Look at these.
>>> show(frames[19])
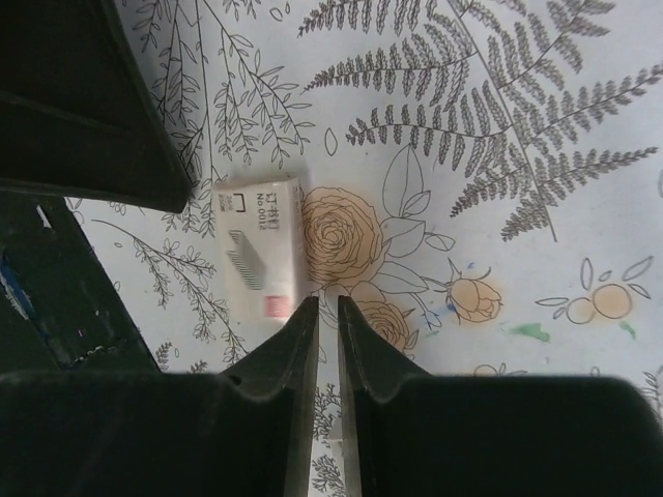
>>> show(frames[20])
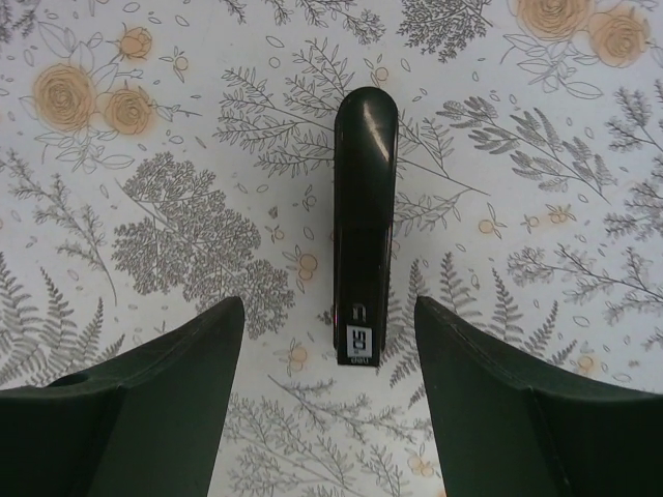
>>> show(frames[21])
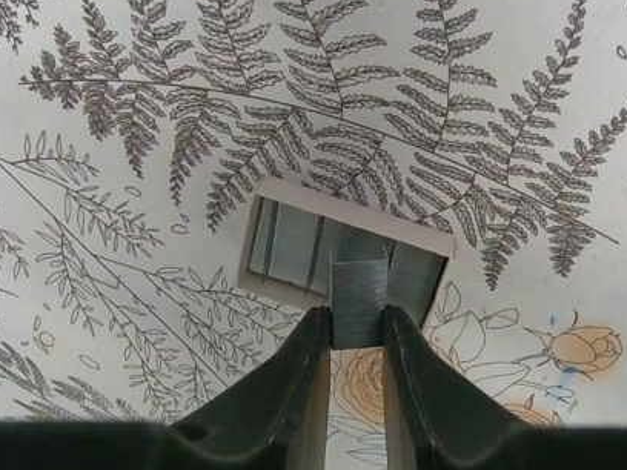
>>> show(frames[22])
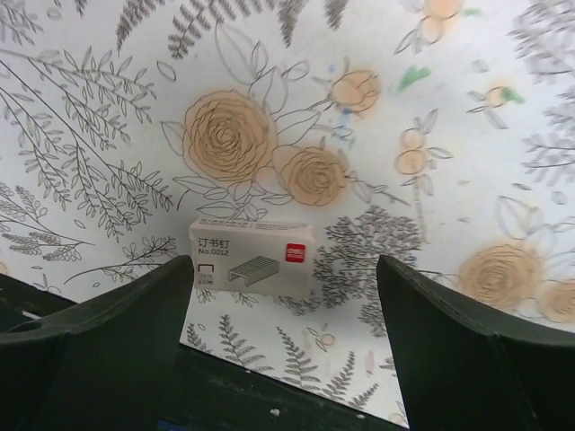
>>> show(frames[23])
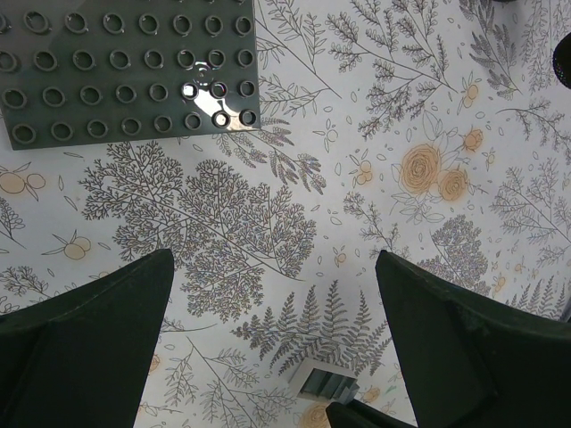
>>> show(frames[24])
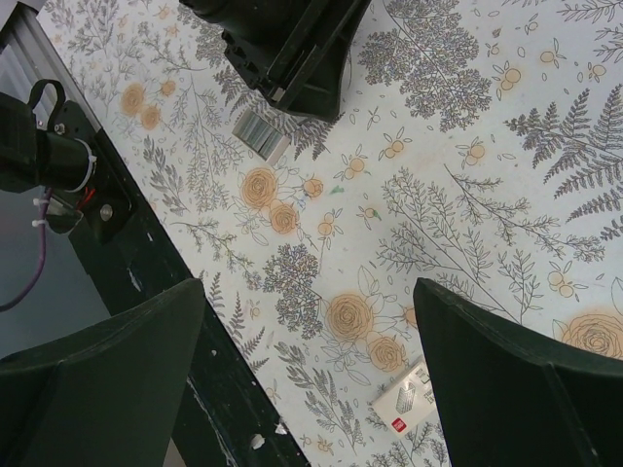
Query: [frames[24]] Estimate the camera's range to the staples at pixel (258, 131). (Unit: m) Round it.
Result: 0.36 meters.
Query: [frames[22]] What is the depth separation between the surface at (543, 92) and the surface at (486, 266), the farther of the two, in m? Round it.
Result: That's about 0.03 meters.
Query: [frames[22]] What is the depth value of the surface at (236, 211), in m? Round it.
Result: I'd estimate 0.16 meters.
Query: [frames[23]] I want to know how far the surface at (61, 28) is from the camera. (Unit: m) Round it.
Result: The depth is 0.16 meters.
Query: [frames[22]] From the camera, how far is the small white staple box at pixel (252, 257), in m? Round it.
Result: Its depth is about 0.16 meters.
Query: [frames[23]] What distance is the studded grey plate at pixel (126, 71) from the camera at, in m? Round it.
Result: It's 0.18 meters away.
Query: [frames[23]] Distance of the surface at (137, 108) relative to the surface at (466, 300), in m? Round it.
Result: roughly 0.17 meters
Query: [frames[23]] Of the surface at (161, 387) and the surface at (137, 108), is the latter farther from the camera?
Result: No
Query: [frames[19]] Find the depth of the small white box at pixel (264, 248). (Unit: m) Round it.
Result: Close to 0.15 meters.
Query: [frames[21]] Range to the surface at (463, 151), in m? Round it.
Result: It's about 0.15 meters away.
